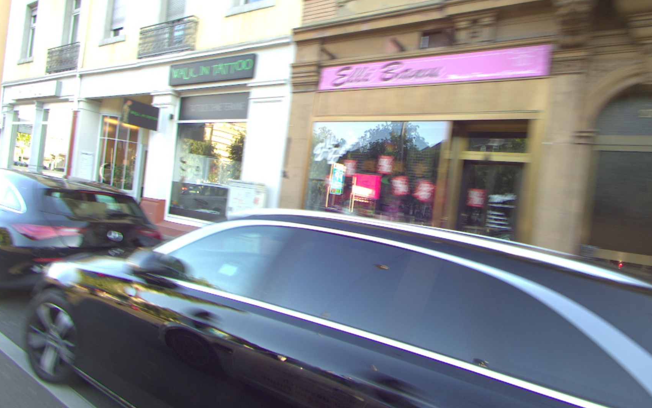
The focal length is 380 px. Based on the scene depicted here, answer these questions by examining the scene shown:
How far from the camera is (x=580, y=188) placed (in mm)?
4865

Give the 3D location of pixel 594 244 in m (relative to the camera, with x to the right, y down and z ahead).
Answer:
(3.63, 0.52, 4.98)

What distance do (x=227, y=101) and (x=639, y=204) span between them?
811 cm

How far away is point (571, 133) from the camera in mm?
4879

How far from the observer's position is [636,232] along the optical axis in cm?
474

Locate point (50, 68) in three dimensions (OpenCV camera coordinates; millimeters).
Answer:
(-9804, -4616, 13793)

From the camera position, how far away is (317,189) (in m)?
7.27

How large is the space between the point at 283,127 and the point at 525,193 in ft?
15.3

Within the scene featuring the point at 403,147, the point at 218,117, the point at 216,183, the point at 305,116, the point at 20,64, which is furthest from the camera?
the point at 20,64

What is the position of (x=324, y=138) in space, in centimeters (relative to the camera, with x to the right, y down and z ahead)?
(-3, -128, 771)

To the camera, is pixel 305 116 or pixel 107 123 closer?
pixel 305 116

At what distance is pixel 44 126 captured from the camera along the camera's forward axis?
1485 centimetres

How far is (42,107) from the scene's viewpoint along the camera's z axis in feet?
48.4

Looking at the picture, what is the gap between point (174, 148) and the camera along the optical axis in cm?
1016

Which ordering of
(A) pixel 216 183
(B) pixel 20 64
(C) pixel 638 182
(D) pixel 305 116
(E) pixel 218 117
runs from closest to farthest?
(C) pixel 638 182 < (D) pixel 305 116 < (E) pixel 218 117 < (A) pixel 216 183 < (B) pixel 20 64

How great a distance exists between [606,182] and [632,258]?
101cm

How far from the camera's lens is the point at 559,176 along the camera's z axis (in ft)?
16.2

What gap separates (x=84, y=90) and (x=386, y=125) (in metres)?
10.8

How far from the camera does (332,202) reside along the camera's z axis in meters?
8.12

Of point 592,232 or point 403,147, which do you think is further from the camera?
point 403,147

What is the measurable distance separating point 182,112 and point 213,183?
6.72 ft

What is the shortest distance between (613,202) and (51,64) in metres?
16.9

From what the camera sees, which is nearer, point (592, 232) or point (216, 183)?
point (592, 232)
